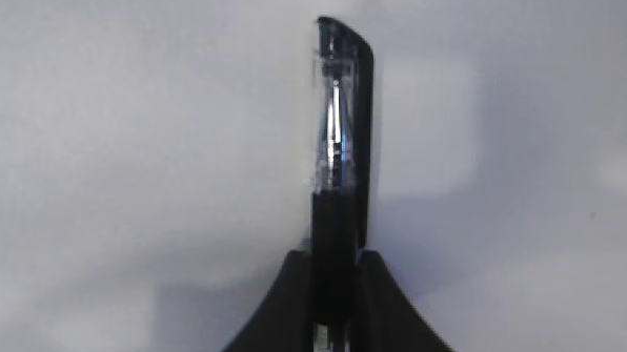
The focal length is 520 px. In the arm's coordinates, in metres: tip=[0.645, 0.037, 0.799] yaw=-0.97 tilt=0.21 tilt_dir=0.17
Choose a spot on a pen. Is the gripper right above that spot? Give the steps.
Pen: pixel (339, 190)
Spot straight below the gripper: (330, 267)
Error right in the image ≈ 0.001 m
Error up in the image ≈ 0.020 m
Image right, in the arm's axes = (cos(yaw), sin(yaw)) = (cos(-0.97), sin(-0.97)) = (0.565, -0.825)
Image up, in the arm's axes = (-sin(yaw), cos(yaw)) = (0.825, 0.565)
Move = error right × image right + error up × image up = 0.001 × (0.565, -0.825) + 0.020 × (0.825, 0.565) = (0.017, 0.010) m
New position = tip + move = (0.645, 0.037) + (0.017, 0.010) = (0.662, 0.047) m
Length of the move = √(0.017² + 0.010²) = 0.01972 m
Lined up (within 0.02 m)? 0.01972 < 0.02, so yes
